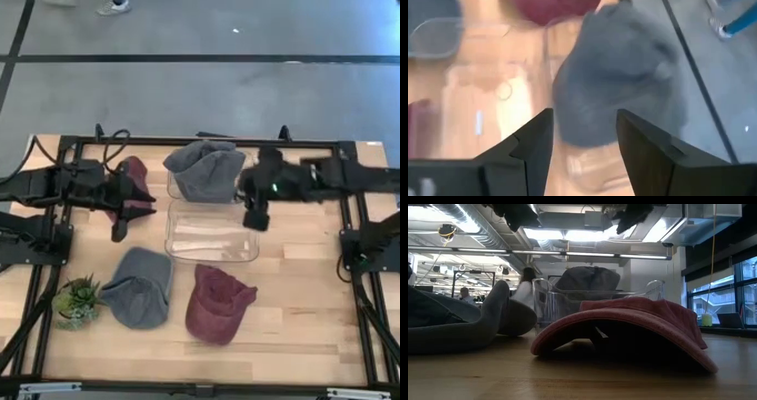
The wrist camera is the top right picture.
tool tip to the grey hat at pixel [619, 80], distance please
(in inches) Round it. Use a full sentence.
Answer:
The distance from the fingertips to the grey hat at pixel [619, 80] is 6 in.
